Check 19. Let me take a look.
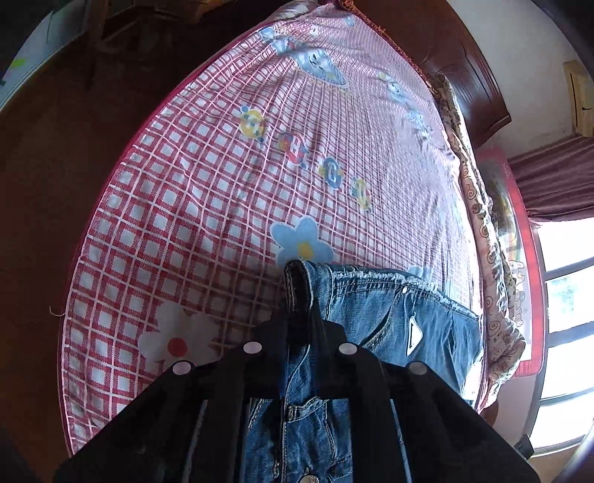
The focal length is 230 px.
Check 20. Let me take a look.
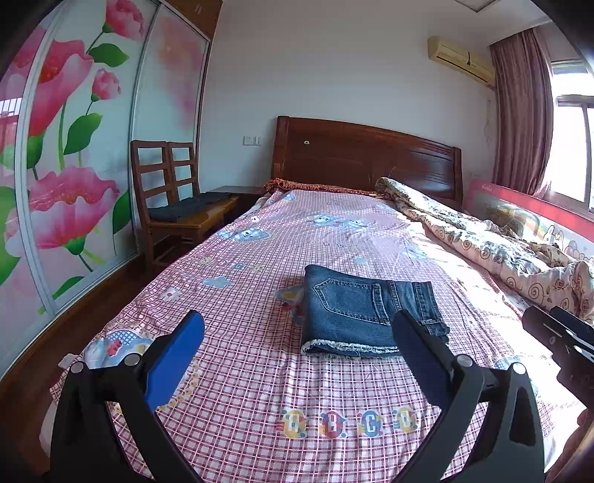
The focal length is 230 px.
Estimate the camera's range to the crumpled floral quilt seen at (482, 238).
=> 783 millimeters.
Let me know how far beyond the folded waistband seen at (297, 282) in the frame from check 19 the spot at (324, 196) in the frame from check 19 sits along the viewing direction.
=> 76 millimeters.
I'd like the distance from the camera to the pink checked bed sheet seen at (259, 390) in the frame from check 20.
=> 256 millimeters.
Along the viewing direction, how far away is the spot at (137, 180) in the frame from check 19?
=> 109 millimeters.
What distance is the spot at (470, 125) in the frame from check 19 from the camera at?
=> 1306 millimeters.
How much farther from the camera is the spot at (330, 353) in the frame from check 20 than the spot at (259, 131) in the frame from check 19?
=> 142 millimeters.
